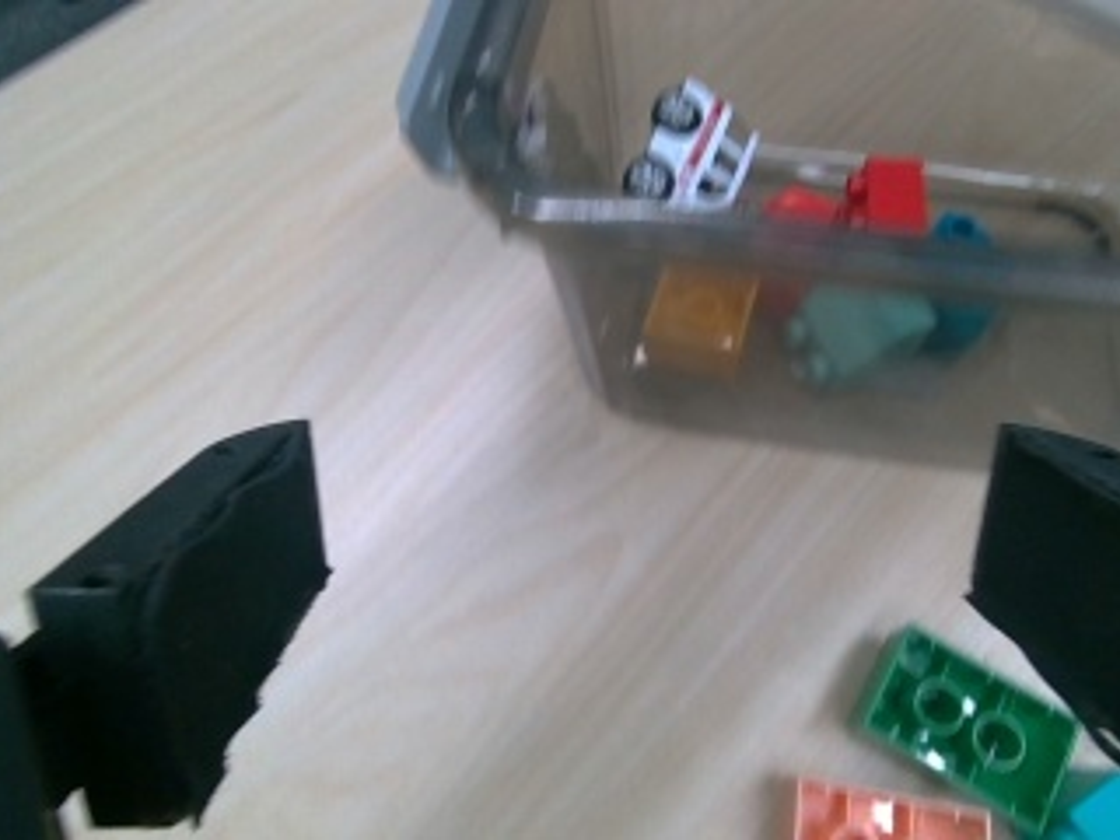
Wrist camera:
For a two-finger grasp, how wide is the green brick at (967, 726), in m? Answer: 0.032m
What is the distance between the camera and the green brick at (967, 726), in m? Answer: 0.206m
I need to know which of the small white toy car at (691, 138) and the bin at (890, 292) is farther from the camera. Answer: The small white toy car
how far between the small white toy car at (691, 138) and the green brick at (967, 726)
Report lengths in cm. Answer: 19.9cm
